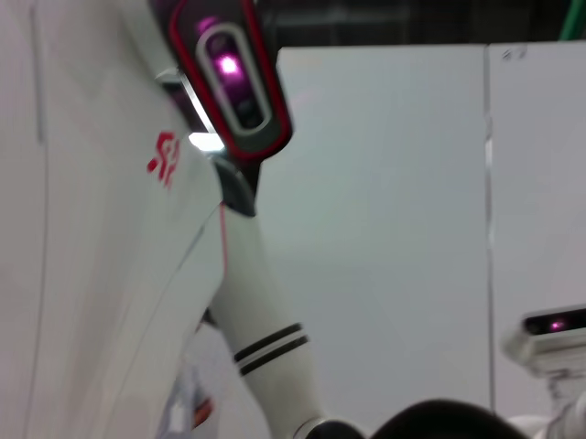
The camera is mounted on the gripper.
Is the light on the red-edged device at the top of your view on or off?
The light is on, glowing pinkish purple.
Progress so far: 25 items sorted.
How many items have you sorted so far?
I have sorted 25 items so far.
So how far away from us is the red logo near (164, 155) in this picture (centimeters)? Roughly is fine. Format: JSON
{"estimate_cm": 29}
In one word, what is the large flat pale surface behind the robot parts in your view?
Wall
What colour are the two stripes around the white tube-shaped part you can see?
Black
Depth-wise, pixel (343, 219) or pixel (391, 396): which comes first? Format: JSON
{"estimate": "pixel (391, 396)"}
Which of the two, pixel (273, 101) or pixel (371, 251), is further from the camera? Format: JSON
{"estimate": "pixel (371, 251)"}
